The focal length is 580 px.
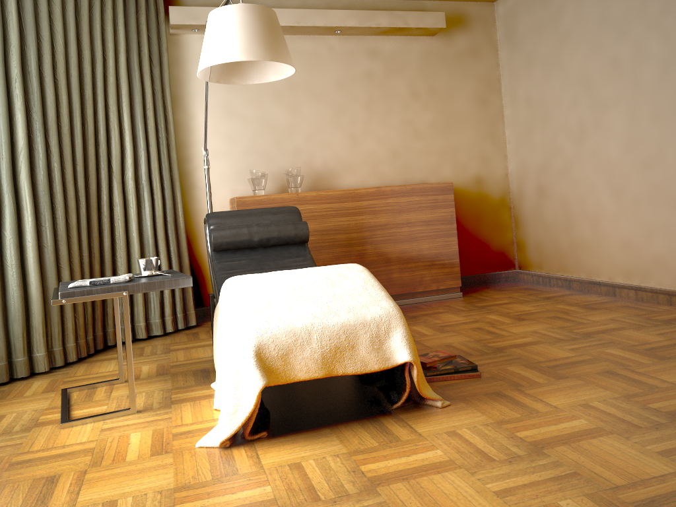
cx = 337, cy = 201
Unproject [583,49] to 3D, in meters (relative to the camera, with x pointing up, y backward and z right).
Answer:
(1.08, -4.16, 1.75)

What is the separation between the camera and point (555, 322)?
3377mm

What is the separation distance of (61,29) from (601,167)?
11.8 feet

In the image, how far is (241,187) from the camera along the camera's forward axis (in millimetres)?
4492

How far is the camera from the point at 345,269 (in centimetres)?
245

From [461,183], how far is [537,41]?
1289 mm

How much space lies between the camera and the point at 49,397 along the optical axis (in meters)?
2.68

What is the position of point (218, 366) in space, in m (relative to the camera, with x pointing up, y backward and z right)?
(-0.67, -2.34, -0.48)

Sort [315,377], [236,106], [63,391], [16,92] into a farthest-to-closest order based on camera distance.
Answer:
[236,106] > [16,92] > [63,391] > [315,377]

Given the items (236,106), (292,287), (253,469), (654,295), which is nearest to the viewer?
(253,469)

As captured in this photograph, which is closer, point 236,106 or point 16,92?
point 16,92

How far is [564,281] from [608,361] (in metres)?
2.09

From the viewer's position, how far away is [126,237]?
381 cm

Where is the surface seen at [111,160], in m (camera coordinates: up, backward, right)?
(0.26, -3.73, -1.45)

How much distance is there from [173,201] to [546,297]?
2.75m

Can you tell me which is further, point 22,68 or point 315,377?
point 22,68

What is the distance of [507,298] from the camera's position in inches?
169

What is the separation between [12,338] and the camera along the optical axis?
3.01 m

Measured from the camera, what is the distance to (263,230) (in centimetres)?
332

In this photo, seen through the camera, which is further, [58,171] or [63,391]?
[58,171]

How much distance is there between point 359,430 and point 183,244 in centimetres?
247

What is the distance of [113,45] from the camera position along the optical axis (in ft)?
12.3

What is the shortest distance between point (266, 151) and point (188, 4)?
1254 mm
